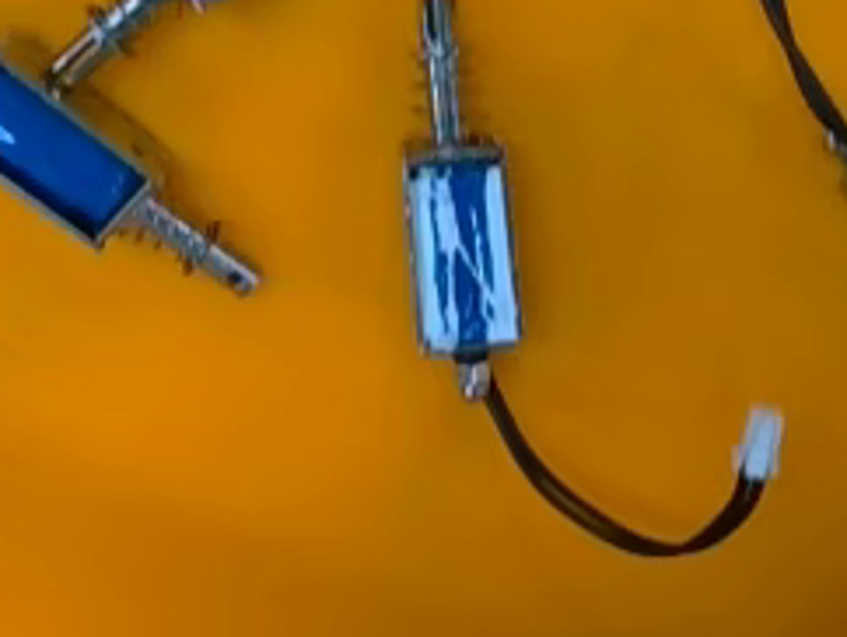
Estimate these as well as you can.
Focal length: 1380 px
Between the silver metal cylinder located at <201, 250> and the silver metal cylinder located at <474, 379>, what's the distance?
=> 1.8 inches.
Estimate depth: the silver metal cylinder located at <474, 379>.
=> 8.2 inches.
